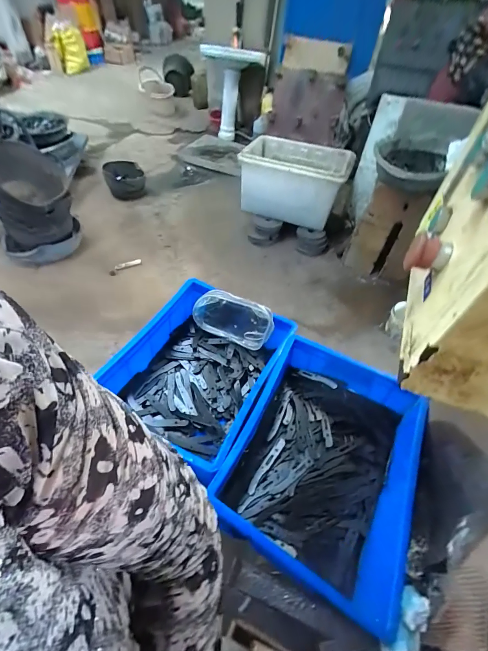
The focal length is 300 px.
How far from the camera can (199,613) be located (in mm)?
217

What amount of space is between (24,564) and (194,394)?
55.7cm

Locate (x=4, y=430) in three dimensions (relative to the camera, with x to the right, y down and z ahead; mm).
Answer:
(-98, 43, 115)

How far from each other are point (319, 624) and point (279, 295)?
6.540 feet

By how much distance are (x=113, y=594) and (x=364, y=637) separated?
0.405 meters

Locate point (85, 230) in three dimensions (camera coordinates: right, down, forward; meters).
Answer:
(-1.079, -0.629, 2.028)

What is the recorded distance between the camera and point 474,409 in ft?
0.926

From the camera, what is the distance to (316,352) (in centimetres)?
69.6

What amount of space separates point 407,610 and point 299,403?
366 millimetres

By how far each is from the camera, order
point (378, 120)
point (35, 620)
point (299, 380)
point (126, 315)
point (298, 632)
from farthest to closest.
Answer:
point (378, 120) → point (126, 315) → point (299, 380) → point (298, 632) → point (35, 620)

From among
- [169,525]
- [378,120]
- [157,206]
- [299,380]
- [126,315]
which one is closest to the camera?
[169,525]

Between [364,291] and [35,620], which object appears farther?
[364,291]

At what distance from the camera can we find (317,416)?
2.154 feet

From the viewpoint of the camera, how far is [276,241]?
91.54 inches

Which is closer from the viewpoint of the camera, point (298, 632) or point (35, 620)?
point (35, 620)

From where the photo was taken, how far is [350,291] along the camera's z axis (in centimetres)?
211.7

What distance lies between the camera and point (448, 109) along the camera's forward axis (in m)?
1.738

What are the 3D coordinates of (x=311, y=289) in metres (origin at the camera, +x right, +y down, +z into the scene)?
(0.481, -0.245, 2.198)

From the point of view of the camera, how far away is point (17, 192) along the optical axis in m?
1.584

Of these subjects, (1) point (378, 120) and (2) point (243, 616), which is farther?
(1) point (378, 120)

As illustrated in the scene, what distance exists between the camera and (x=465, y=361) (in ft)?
0.815

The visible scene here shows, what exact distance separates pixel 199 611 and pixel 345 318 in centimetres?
170.0

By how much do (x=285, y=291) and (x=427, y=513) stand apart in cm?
185.7
